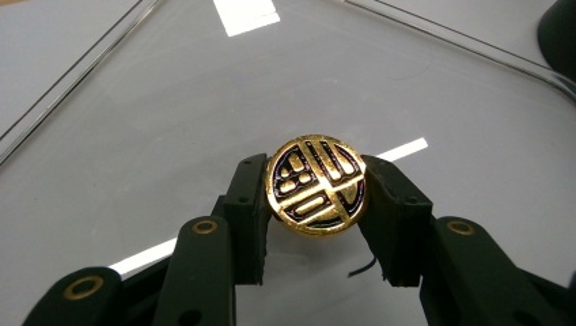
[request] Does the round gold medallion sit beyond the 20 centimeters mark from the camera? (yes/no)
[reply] No.
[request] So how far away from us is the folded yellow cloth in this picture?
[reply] I can't find the folded yellow cloth in this picture.
